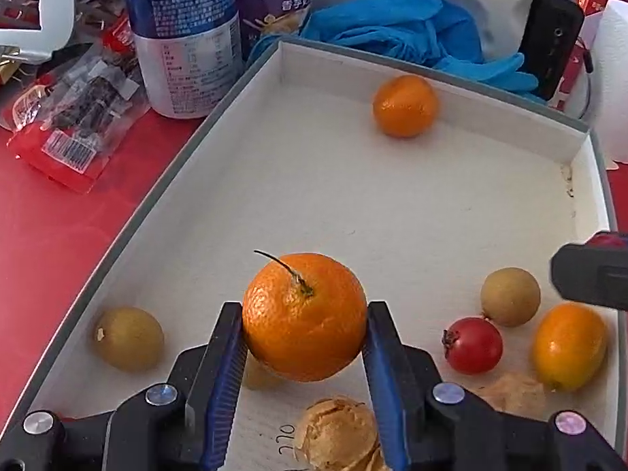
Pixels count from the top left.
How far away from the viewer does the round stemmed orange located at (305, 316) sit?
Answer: 10.0 centimeters.
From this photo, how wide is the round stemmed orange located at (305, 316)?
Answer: 3.2 centimeters.
